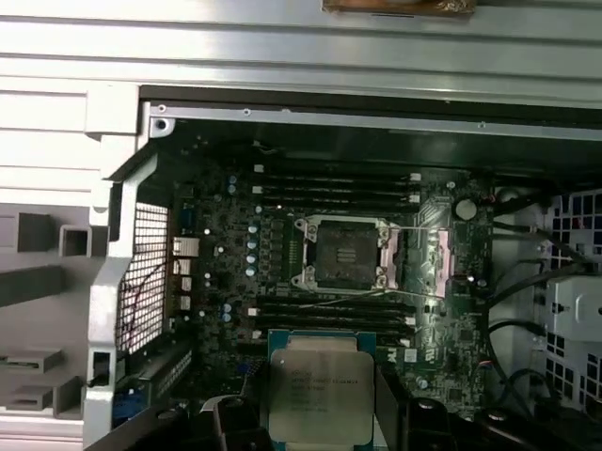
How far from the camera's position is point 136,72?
15.23 inches

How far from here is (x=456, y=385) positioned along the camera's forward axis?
0.363 m

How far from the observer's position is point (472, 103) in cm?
21.5

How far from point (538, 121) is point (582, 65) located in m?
0.251

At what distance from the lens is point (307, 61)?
38.6 cm

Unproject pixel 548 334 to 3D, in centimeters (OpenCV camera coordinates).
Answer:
(24.7, 10.4, 36.6)

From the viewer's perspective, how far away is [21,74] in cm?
38.9

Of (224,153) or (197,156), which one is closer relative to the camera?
(197,156)

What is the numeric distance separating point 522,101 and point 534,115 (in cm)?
20.4

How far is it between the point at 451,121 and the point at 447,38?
229 millimetres

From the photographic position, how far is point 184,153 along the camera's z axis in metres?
0.281

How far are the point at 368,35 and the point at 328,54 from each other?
4.6cm

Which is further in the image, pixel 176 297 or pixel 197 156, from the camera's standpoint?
pixel 176 297

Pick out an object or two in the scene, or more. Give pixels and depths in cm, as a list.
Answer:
- cpu (320, 385): 15.2 cm

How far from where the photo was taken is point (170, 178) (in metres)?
0.285

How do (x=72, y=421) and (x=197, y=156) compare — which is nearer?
(x=197, y=156)

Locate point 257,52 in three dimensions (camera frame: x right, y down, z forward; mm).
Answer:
(-44, -186, 386)

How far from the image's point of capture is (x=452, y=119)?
216mm
